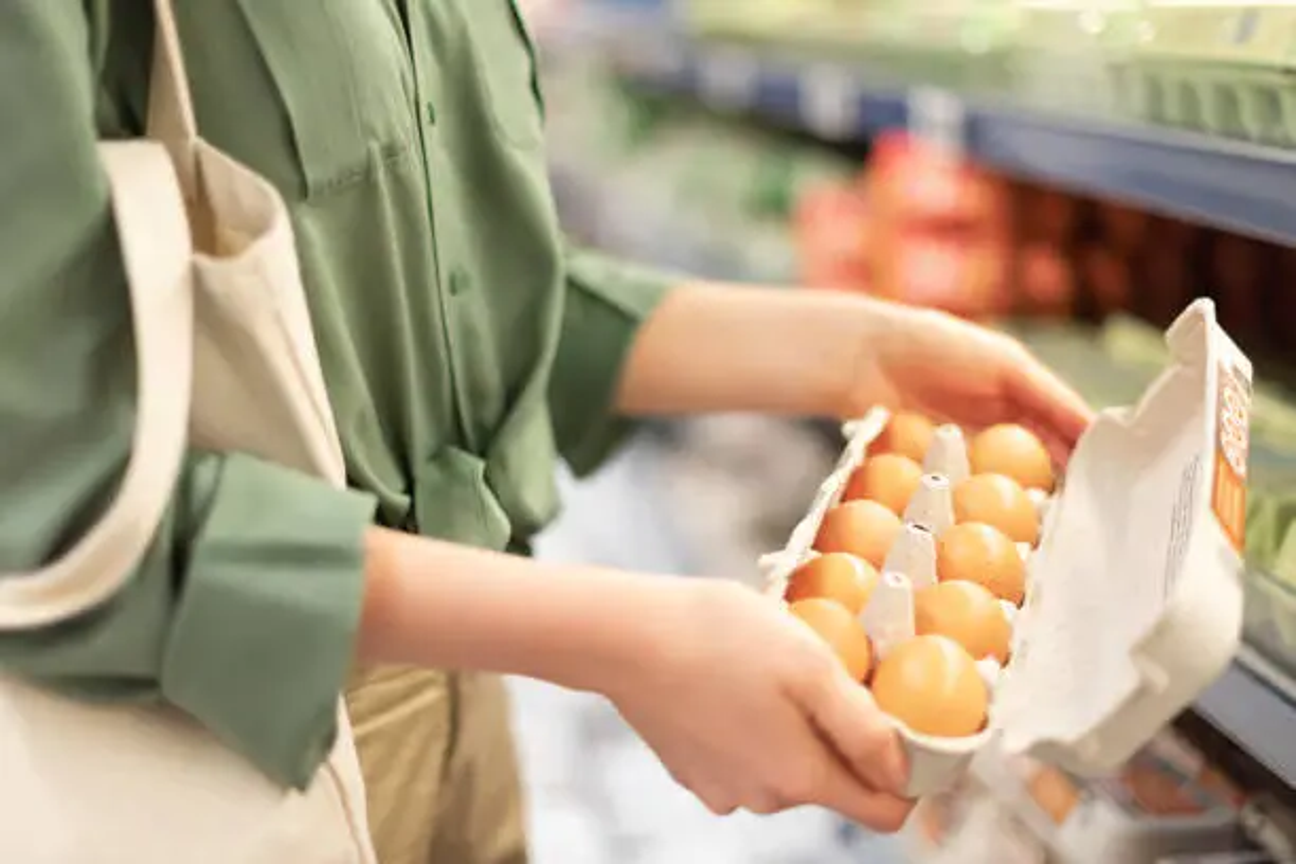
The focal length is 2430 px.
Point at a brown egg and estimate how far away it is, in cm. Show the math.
Position in the image: (932, 687)
Edge pixels: (882, 661), (985, 716)
Apparent span = sqrt((985 - 882)^2 + (716 - 661)^2) = 117 px
Physical span: about 4.4 cm
Depth = focal length * physical span / apparent span = 2430 * 4.4 / 117 = 91.4 cm
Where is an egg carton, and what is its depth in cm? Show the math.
Position in the image: (1091, 566)
Edge pixels: (905, 748), (1248, 409)
Apparent span = sqrt((1248 - 905)^2 + (748 - 409)^2) = 482 px
Physical span: about 18.9 cm
Depth = focal length * physical span / apparent span = 2430 * 18.9 / 482 = 95.3 cm
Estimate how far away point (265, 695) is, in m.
0.91
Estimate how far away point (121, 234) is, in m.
0.90
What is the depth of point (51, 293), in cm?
89.6
